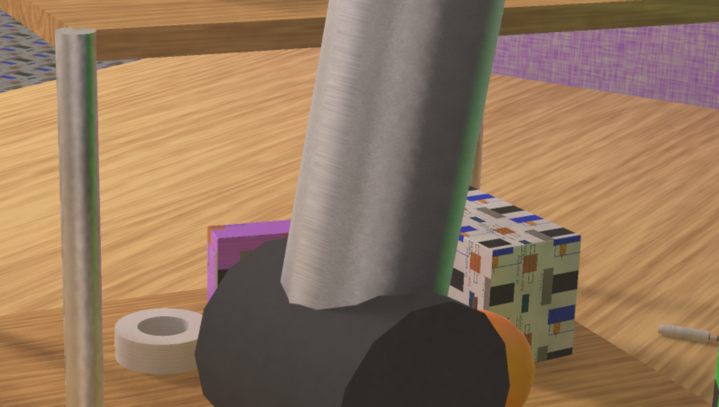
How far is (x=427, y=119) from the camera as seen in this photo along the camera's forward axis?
0.468 meters

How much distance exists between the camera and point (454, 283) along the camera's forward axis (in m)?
0.907

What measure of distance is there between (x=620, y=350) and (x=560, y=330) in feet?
0.158

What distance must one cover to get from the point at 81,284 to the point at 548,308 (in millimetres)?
356

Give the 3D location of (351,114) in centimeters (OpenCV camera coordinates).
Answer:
(-0.3, -2.8, 47.0)

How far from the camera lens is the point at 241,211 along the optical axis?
1.233 m

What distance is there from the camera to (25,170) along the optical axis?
133.1cm

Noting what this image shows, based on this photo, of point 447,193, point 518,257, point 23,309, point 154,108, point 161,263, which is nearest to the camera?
point 447,193

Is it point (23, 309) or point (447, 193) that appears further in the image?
point (23, 309)

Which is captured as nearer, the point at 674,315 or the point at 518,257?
the point at 518,257

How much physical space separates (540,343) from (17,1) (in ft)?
1.275

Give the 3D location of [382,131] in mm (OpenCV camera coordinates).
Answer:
(7, -23, 467)

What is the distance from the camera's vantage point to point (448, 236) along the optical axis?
0.486 m

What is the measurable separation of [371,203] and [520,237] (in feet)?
1.418

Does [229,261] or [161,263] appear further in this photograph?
[161,263]

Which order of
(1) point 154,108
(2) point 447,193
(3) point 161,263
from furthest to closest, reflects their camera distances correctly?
(1) point 154,108 > (3) point 161,263 > (2) point 447,193

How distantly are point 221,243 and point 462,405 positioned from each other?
17.18 inches

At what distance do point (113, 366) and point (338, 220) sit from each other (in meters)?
0.444

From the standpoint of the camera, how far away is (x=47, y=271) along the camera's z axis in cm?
107.9

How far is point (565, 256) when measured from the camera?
0.900 meters

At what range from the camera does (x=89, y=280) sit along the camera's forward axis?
639 millimetres

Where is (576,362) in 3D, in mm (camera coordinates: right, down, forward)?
(135, 98, 915)

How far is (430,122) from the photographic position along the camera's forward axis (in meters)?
0.468
